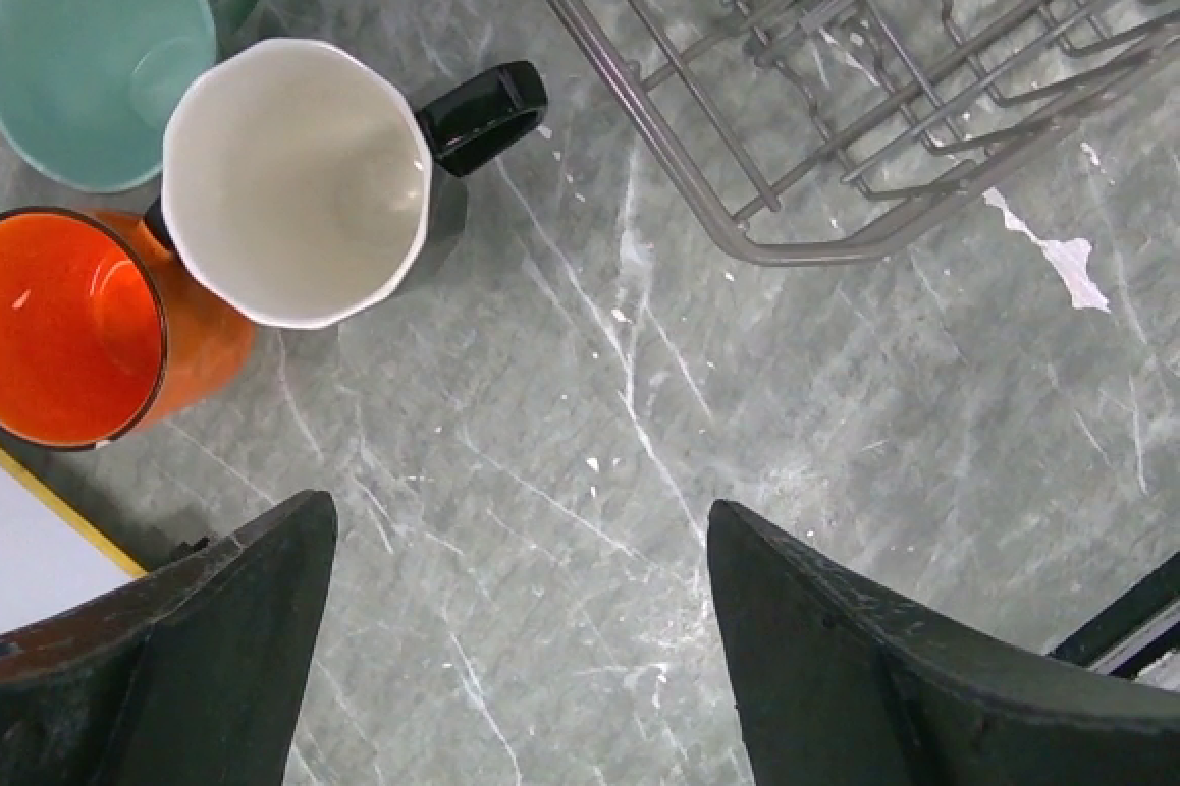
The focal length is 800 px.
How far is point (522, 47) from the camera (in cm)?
32.5
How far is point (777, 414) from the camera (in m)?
0.35
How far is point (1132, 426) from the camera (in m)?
0.33
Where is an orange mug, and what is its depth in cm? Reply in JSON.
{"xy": [82, 334], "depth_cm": 34.5}
